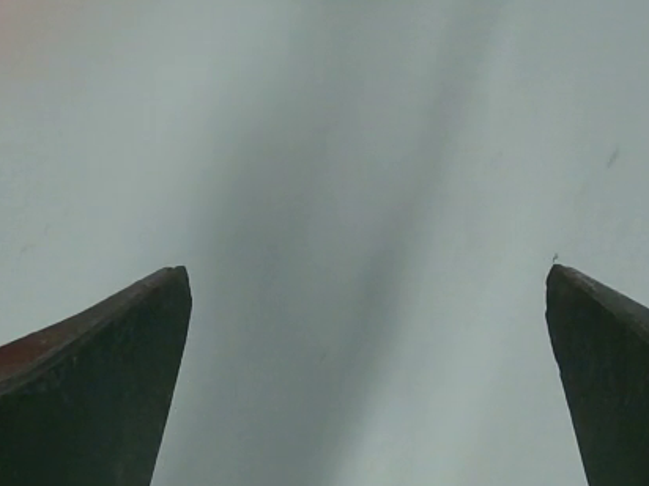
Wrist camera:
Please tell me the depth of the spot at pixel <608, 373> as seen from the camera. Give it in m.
0.109
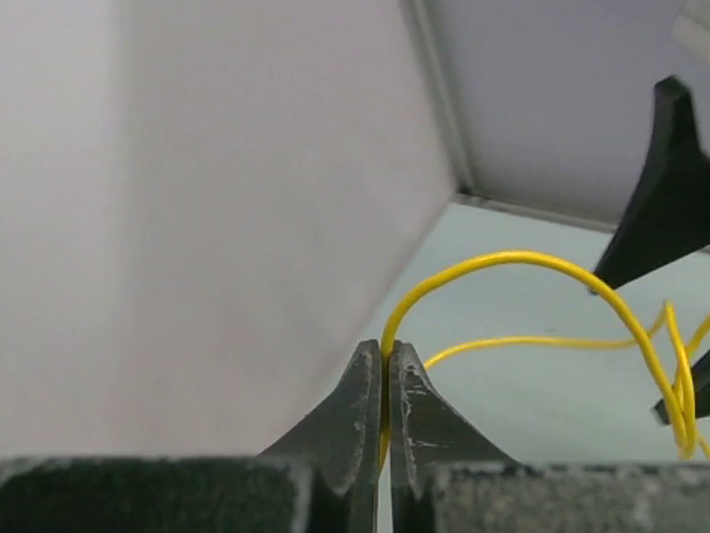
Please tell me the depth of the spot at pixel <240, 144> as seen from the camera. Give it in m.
0.603
